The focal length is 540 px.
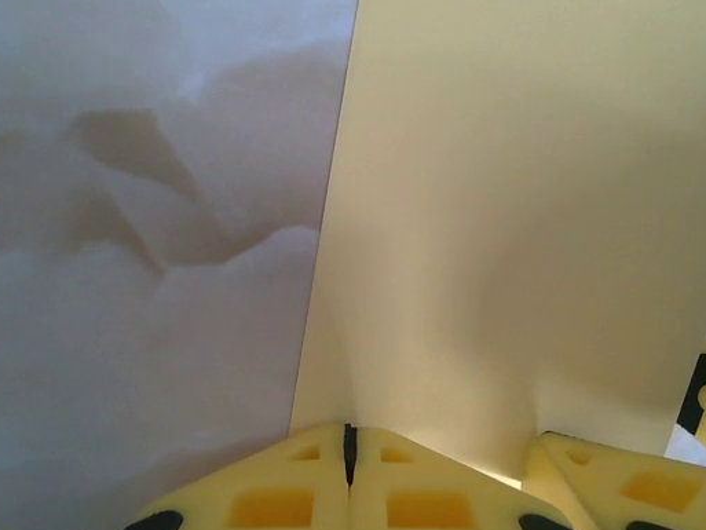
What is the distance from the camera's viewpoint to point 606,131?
0.356 ft

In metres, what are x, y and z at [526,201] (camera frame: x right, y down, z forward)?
(0.032, -0.012, 0.101)

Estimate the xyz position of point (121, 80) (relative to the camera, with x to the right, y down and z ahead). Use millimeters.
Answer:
(-26, -21, 61)

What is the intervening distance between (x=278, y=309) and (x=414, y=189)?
0.094 feet

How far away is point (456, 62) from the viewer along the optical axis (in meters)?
0.084

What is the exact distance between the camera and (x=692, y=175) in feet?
0.434

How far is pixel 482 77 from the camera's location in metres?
0.088

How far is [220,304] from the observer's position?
7.5cm

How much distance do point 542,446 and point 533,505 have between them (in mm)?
44

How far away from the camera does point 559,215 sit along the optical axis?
0.108 metres

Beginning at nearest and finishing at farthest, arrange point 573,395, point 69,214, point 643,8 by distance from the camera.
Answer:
point 69,214, point 643,8, point 573,395

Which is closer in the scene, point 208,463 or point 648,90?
point 208,463

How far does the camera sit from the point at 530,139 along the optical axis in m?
0.098

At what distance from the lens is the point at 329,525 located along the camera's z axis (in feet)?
0.203

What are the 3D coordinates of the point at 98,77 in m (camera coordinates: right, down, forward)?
(-0.029, -0.021, 0.060)

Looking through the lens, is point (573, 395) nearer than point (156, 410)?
No

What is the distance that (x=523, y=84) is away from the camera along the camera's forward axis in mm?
93

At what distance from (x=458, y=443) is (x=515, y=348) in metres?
0.023

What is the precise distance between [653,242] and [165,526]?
12.2 centimetres

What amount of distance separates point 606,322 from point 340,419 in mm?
73

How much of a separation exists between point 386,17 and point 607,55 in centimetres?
5.1

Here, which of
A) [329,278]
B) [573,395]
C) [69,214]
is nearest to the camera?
[69,214]

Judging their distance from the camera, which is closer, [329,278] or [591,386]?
[329,278]
